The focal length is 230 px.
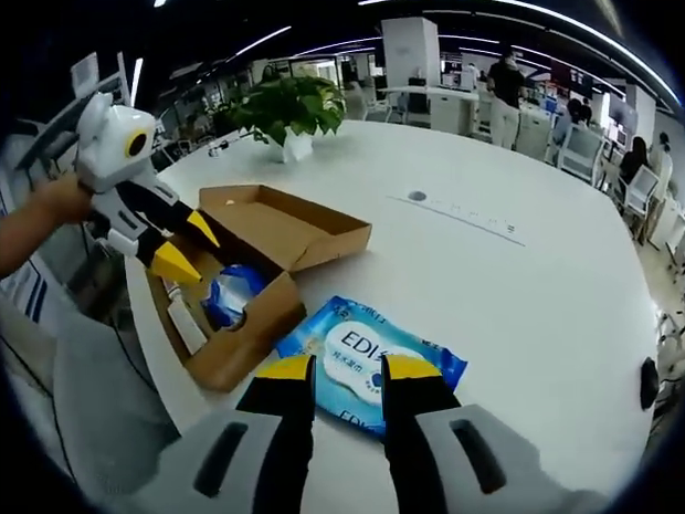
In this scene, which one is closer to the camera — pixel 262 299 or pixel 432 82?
pixel 262 299

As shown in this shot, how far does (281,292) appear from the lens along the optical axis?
0.24m

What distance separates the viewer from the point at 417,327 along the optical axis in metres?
0.27

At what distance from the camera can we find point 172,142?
382.4cm

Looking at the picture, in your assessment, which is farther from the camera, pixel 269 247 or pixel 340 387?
pixel 269 247

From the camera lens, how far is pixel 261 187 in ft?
1.60

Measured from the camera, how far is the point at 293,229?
1.232 ft

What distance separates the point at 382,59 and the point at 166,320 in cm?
634.7

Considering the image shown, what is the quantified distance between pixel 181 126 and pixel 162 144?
0.67 meters

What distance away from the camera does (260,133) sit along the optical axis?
0.74m

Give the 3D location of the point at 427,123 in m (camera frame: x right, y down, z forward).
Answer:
(1.493, -2.377, 3.454)

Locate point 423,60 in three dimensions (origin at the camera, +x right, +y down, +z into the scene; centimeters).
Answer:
(173.8, -426.8, 346.6)

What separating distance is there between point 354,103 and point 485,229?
5327 millimetres

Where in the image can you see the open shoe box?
[252, 291]

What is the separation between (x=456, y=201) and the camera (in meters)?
0.44

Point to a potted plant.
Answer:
[288,107]

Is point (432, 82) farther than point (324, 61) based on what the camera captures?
No

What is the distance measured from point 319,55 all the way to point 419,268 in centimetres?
707.3

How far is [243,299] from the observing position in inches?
10.23
